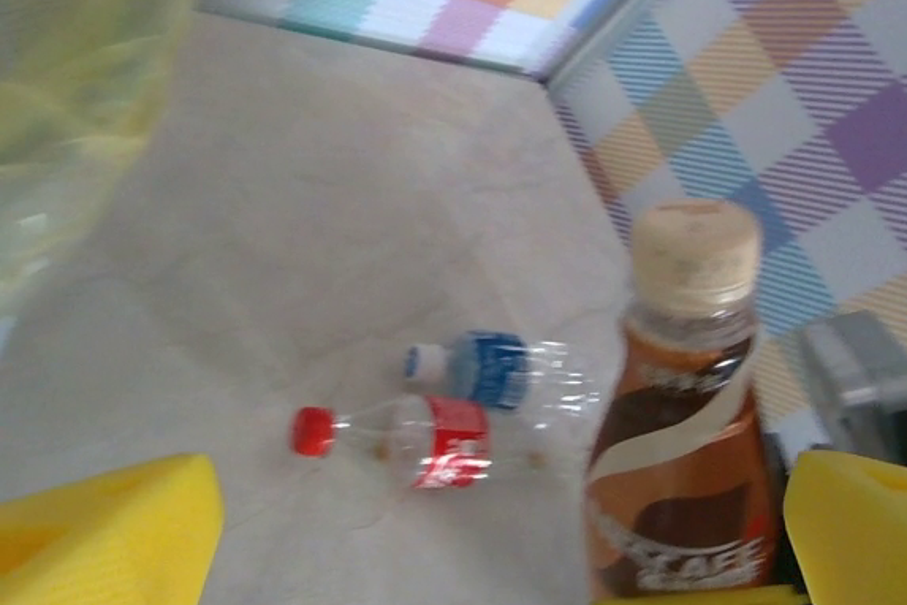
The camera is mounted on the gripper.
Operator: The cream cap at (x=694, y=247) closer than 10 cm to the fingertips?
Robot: yes
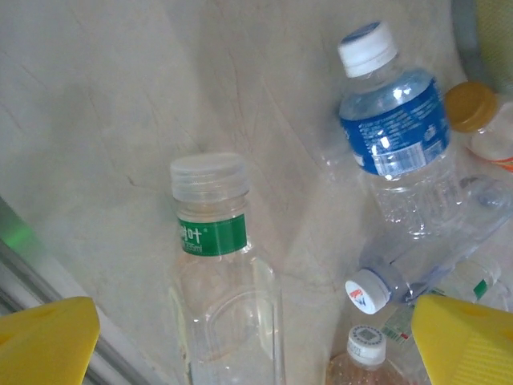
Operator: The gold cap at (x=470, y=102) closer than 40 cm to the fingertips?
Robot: yes
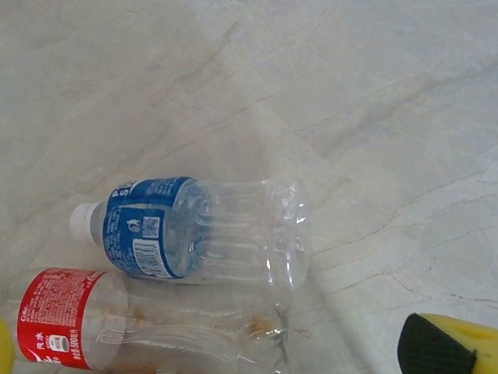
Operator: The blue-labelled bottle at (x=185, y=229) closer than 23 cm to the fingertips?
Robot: yes
